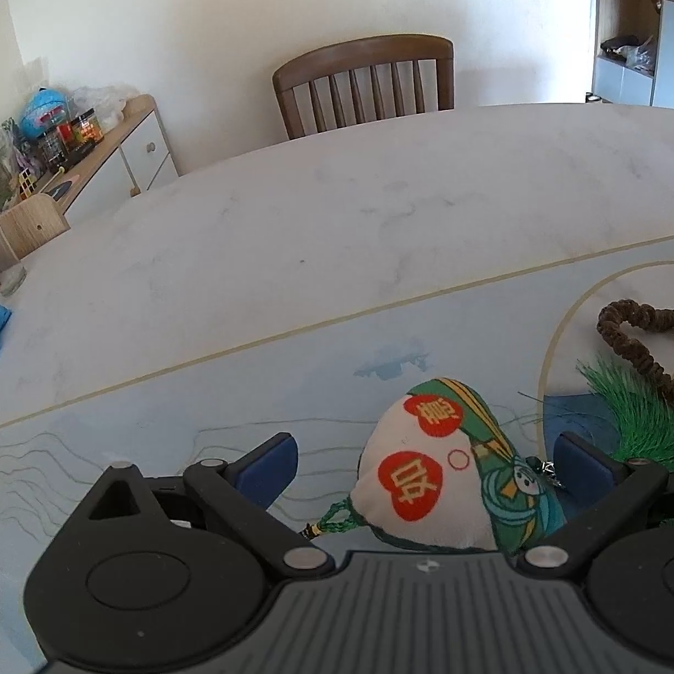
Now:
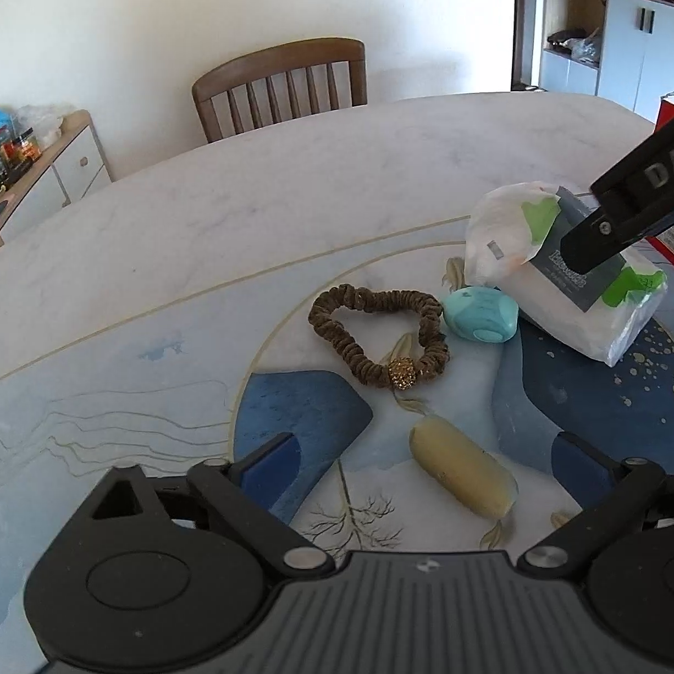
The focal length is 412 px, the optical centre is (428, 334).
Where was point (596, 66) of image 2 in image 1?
[651, 74]
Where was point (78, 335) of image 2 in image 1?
[236, 342]
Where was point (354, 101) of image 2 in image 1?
[441, 103]
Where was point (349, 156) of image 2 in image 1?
[530, 157]
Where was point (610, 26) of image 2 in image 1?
[665, 34]
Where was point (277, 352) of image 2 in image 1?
[569, 372]
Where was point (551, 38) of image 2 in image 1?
[604, 45]
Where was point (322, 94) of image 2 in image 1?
[408, 93]
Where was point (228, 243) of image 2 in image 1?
[439, 240]
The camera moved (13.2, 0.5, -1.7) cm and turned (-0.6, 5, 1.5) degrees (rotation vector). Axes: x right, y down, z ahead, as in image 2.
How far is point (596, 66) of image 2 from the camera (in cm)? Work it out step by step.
Same point in image 1: (651, 74)
Lens distortion: too large to triangulate
Estimated depth ~ 202.7 cm
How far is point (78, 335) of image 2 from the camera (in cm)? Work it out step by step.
Same point in image 1: (236, 342)
Lens distortion: too large to triangulate
Estimated depth ~ 22.1 cm
